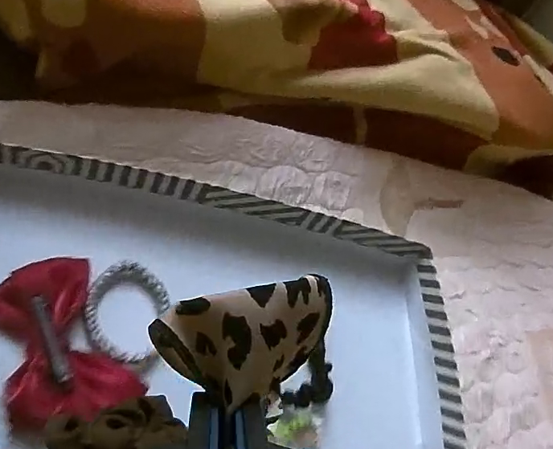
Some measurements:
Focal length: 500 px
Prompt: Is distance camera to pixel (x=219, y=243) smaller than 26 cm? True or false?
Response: false

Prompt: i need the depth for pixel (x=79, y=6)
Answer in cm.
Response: 26.8 cm

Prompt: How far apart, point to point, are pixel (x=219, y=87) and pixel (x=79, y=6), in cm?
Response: 12.8 cm

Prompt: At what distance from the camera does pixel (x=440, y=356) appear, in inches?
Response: 13.0 in

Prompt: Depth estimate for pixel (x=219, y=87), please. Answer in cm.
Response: 36.7 cm

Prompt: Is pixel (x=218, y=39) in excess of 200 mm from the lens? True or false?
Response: true

